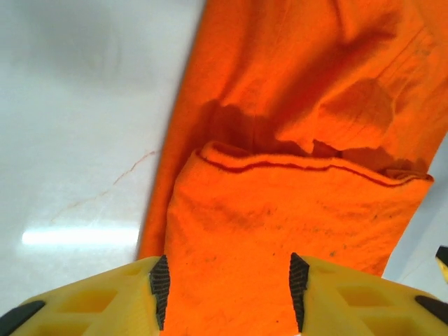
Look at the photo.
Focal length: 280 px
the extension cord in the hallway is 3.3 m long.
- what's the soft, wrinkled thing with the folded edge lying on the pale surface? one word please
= cloth
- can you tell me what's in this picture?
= a bright orange cloth lies partly folded on a shiny white surface, with yellow and black gripper fingers at the bottom edge.
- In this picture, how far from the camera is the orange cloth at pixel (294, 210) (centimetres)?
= 21.4
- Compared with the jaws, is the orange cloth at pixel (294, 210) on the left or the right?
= right
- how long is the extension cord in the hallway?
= the extension cord is 3.3 m long.
